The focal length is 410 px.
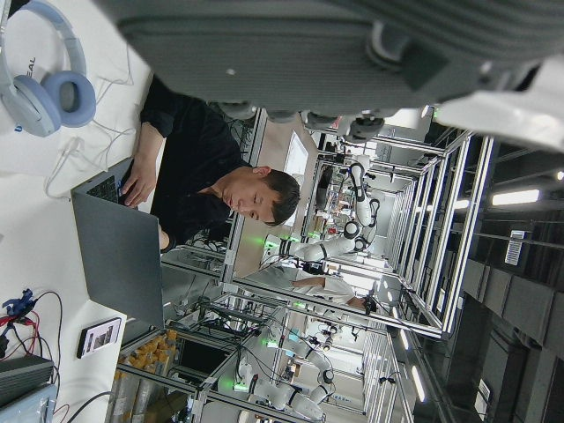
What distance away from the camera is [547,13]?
0.208 ft

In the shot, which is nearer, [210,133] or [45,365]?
[45,365]

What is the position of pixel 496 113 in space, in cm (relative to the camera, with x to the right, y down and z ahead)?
(5.2, -2.4, 10.0)

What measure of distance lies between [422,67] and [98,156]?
3.131 feet

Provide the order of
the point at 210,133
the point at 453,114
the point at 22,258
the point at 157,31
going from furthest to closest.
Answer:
1. the point at 210,133
2. the point at 22,258
3. the point at 453,114
4. the point at 157,31

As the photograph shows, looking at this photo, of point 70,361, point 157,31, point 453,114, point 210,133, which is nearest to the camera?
point 157,31

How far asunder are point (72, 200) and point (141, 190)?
15.9 cm

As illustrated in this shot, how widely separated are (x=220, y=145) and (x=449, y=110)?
114.8 cm

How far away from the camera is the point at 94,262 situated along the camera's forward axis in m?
0.939

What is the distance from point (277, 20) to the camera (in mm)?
79

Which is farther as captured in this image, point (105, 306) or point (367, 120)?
point (105, 306)

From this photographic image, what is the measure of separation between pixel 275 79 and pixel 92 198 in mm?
874

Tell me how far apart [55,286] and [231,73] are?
0.963 meters

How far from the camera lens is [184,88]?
0.107 meters

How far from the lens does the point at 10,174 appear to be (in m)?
0.740

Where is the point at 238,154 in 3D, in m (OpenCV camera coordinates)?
(-0.140, -0.171, 1.267)

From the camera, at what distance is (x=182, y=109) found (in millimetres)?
1071

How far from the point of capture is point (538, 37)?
0.068m

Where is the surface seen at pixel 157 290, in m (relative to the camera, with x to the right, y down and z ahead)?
(-0.283, 0.181, 0.916)

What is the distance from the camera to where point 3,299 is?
0.801 meters

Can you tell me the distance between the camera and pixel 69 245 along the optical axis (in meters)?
0.906

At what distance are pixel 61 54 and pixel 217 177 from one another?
1.809ft

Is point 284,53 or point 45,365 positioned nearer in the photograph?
point 284,53
